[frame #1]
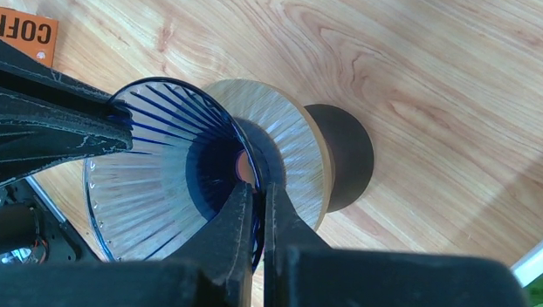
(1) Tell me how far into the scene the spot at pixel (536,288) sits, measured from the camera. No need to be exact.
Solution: around 23 centimetres
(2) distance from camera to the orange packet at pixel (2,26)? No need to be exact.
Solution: around 41 centimetres
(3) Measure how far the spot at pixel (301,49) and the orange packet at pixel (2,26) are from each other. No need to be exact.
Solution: around 35 centimetres
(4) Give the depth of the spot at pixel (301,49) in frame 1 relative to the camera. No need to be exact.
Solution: around 32 centimetres
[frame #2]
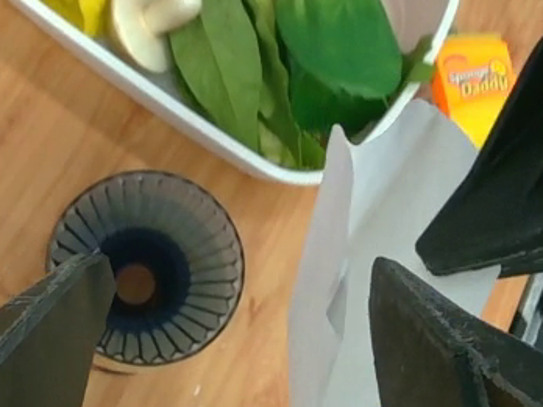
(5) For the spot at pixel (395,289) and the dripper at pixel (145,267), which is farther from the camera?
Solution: the dripper at pixel (145,267)
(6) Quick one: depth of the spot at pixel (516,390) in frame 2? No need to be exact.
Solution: around 8 centimetres
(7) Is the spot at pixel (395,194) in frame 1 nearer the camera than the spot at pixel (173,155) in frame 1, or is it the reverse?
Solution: the spot at pixel (173,155) in frame 1
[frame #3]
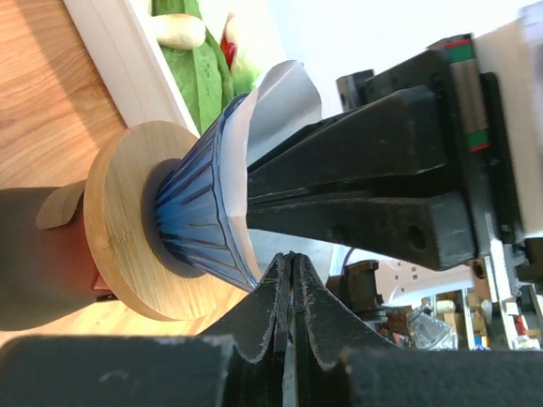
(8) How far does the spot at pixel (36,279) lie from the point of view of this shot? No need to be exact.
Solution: around 22 centimetres
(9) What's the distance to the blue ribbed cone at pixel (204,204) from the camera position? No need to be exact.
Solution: around 15 centimetres
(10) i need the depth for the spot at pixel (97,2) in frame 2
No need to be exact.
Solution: around 49 centimetres
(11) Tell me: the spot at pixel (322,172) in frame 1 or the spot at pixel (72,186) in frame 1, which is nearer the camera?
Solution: the spot at pixel (322,172) in frame 1
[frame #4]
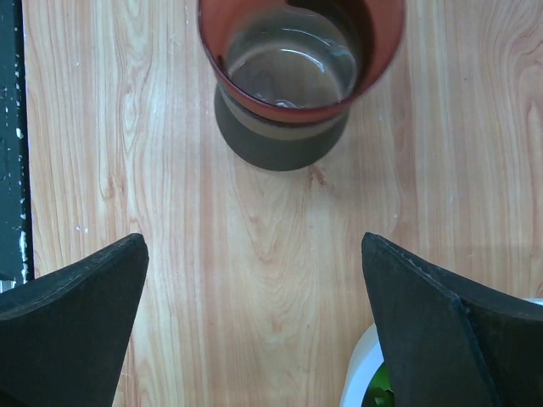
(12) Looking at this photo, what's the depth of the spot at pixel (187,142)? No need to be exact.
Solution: around 25 centimetres
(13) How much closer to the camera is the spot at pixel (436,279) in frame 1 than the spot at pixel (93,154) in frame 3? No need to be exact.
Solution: 31 centimetres
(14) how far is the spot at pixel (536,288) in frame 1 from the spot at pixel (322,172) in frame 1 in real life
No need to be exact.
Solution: around 16 centimetres
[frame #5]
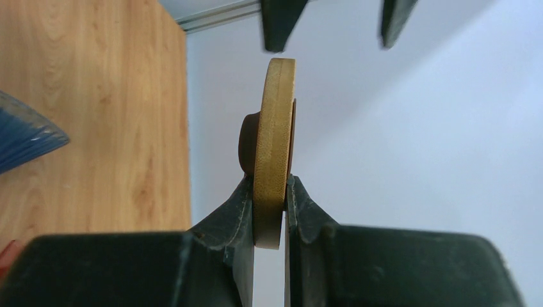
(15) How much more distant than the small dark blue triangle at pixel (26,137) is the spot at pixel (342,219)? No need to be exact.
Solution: around 33 centimetres
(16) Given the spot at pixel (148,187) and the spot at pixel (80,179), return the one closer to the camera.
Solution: the spot at pixel (80,179)
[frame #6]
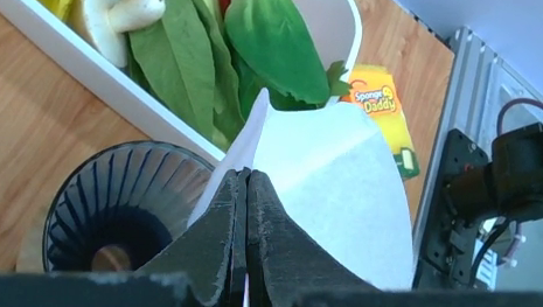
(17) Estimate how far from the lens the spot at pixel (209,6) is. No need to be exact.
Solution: around 49 centimetres
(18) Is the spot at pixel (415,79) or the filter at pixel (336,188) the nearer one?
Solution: the filter at pixel (336,188)
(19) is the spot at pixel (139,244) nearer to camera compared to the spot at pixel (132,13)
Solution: yes
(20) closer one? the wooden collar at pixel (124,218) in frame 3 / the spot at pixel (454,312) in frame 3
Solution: the wooden collar at pixel (124,218) in frame 3
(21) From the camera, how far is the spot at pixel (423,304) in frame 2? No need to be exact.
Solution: around 11 centimetres
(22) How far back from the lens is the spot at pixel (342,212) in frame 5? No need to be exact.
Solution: around 56 centimetres
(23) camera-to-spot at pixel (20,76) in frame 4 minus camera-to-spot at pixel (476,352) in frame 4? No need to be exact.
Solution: around 18 centimetres
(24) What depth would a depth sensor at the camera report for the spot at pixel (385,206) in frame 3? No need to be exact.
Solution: around 12 centimetres
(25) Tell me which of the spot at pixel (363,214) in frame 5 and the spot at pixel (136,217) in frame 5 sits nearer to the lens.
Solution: the spot at pixel (136,217) in frame 5
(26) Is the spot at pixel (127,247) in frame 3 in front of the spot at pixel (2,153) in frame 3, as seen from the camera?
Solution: yes
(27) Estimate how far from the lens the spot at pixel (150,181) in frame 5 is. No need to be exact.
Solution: around 49 centimetres
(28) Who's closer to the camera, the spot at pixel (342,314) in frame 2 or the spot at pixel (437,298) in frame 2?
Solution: the spot at pixel (437,298) in frame 2
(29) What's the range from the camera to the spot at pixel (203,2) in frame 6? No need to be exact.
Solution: around 45 centimetres
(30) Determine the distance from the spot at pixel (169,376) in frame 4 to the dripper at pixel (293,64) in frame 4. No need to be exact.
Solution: around 24 centimetres
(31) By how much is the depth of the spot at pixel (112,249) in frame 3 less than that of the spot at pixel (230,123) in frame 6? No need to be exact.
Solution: 26 centimetres
